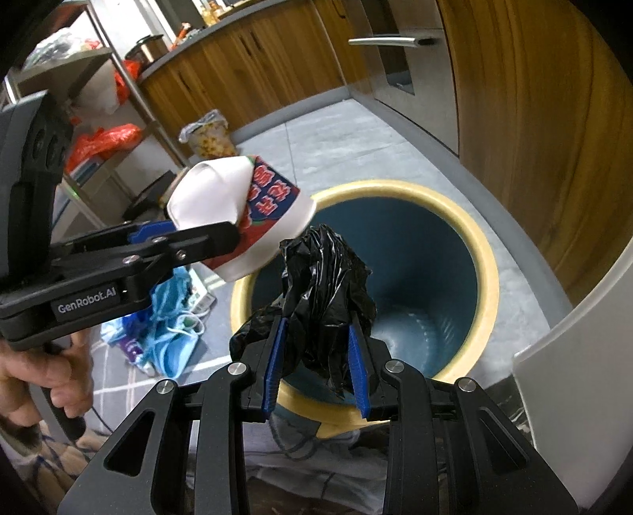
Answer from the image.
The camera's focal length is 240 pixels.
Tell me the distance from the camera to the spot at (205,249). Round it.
0.12m
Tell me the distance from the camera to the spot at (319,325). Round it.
0.11m
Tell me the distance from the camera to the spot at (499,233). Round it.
0.43m
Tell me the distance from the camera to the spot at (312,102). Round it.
1.25m
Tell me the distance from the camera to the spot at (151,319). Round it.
0.24m
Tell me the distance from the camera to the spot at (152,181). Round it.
1.09m
